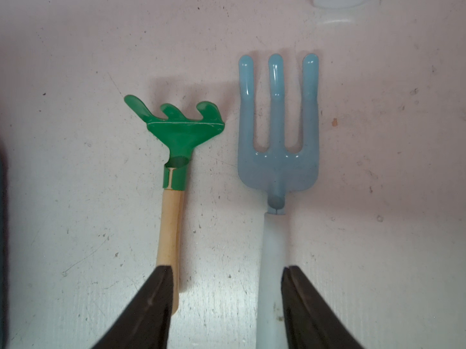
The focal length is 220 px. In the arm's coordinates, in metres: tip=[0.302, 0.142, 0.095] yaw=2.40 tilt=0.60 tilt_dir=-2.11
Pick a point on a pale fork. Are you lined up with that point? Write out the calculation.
Pale fork: at (277, 164)
Where the gripper would land if lowered vertically: (248, 235)
Gap right in the image ≈ 0.024 m
Gap up in the image ≈ 0.055 m
Image right, in the arm's axes = (cos(yaw), sin(yaw)) = (cos(2.40), sin(2.40)) = (-0.737, 0.675)
Image up, in the arm's axes = (-sin(yaw), cos(yaw)) = (-0.675, -0.737)
Move = gap right × image right + gap up × image up = 0.024 × (-0.737, 0.675) + 0.055 × (-0.675, -0.737) = (-0.055, -0.024) m
New position = tip + move = (0.302, 0.142) + (-0.055, -0.024) = (0.247, 0.118) m
Distance to move = √((-0.055)² + (-0.024)²) = 0.060 m
Lined up (within 0.02 m)? 0.060 ≥ 0.02, so no
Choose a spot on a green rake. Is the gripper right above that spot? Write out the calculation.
Green rake: at (181, 133)
Where the gripper would land if lowered vertically: (248, 235)
Gap right in the image ≈ -0.056 m
Gap up in the image ≈ 0.079 m
Image right, in the arm's axes = (cos(yaw), sin(yaw)) = (cos(2.40), sin(2.40)) = (-0.737, 0.675)
Image up, in the arm's axes = (-sin(yaw), cos(yaw)) = (-0.675, -0.737)
Move = gap right × image right + gap up × image up = -0.056 × (-0.737, 0.675) + 0.079 × (-0.675, -0.737) = (-0.012, -0.096) m
New position = tip + move = (0.302, 0.142) + (-0.012, -0.096) = (0.290, 0.046) m
Distance to move = √((-0.012)² + (-0.096)²) = 0.097 m
Lined up (within 0.02 m)? 0.097 ≥ 0.02, so no
